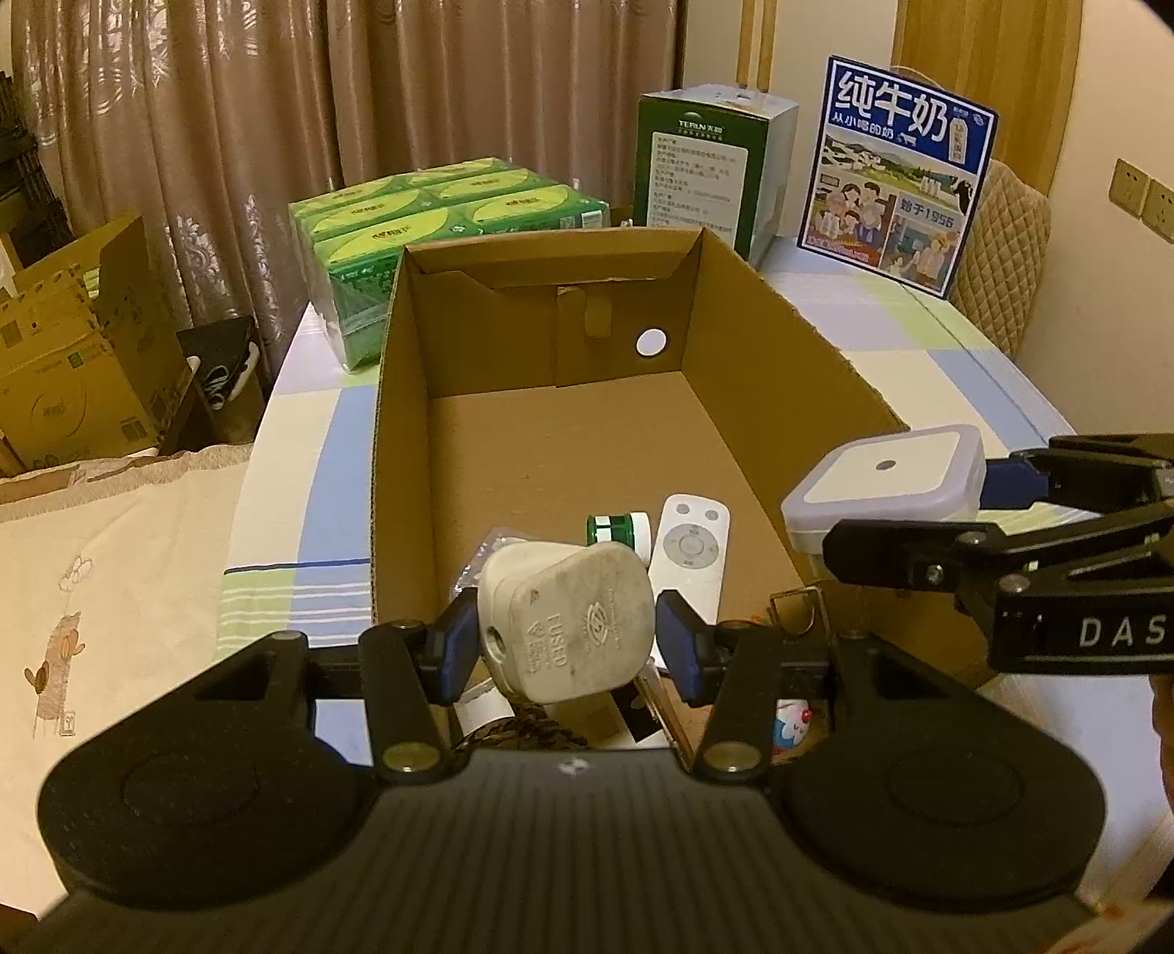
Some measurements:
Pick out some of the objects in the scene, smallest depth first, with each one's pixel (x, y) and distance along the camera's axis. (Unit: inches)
green and white roll: [632, 530], 11.5 in
white remote control: [689, 552], 11.8 in
cardboard box: [350, 279], 15.0 in
cardboard box: [536, 385], 16.6 in
cardboard box: [315, 228], 17.1 in
cardboard box: [717, 157], 17.2 in
blue milk carton sign: [900, 164], 20.4 in
beige quilted chair: [999, 273], 27.5 in
brown curtain: [203, 119], 37.8 in

